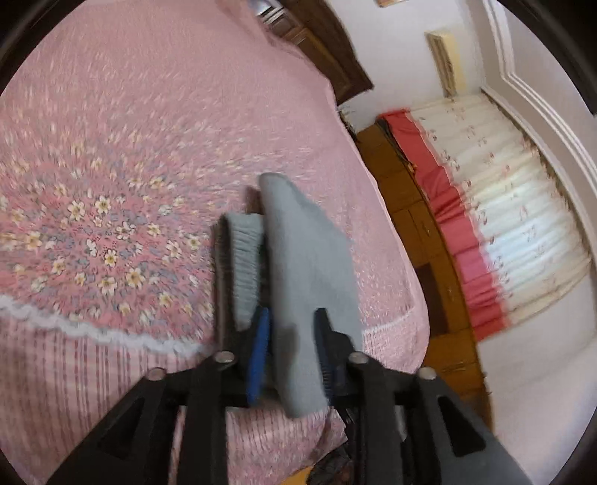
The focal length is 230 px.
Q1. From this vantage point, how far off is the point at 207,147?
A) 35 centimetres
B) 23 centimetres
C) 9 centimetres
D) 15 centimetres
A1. B

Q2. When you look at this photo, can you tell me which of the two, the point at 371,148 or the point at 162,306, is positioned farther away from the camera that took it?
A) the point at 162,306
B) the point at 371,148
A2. B

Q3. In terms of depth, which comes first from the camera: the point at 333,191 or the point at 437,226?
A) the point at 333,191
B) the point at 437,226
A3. A

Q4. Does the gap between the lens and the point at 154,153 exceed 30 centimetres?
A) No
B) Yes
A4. A

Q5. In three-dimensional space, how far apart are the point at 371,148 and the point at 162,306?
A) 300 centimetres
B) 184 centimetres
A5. A

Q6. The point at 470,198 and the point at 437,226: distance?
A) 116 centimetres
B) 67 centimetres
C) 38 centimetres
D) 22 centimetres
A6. B

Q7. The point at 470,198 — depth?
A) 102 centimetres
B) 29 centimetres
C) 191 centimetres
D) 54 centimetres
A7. C

